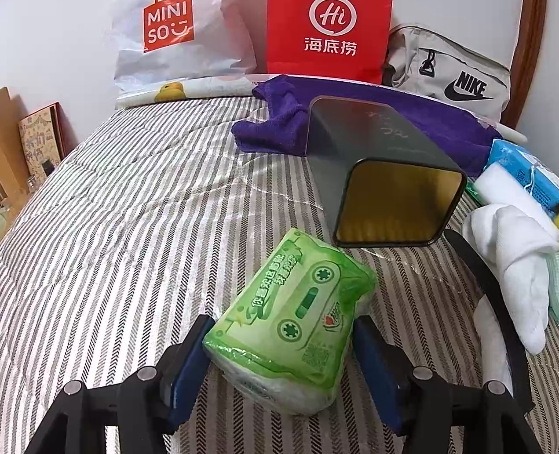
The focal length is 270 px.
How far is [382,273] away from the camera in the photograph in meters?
0.150

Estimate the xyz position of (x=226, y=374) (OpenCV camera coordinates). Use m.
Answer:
(-0.022, 0.059, 0.096)

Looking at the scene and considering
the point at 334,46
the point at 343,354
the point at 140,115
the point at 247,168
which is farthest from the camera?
the point at 334,46

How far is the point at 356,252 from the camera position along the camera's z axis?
0.527 ft

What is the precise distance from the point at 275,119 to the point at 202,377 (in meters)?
0.216

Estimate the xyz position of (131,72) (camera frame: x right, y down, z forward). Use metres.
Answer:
(-0.255, -0.273, 0.361)

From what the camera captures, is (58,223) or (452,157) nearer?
(58,223)

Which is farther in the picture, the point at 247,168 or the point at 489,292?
the point at 247,168

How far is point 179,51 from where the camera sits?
339mm

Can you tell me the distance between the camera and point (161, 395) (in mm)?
63

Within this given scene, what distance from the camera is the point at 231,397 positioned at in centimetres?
9.8

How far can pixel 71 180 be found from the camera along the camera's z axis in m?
0.224

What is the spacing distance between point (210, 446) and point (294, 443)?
35mm

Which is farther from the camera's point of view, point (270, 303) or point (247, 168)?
point (247, 168)

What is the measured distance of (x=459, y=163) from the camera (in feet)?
0.821

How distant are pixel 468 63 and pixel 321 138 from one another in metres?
0.523

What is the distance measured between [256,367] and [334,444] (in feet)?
0.167

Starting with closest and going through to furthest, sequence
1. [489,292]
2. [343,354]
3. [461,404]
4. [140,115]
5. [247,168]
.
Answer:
[461,404], [343,354], [489,292], [247,168], [140,115]

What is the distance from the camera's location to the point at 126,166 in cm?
23.9

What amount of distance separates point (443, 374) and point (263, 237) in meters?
0.131

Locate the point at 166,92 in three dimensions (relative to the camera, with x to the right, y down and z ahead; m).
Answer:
(-0.182, -0.222, 0.371)

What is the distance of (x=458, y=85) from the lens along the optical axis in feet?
1.343

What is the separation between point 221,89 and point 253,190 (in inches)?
10.64
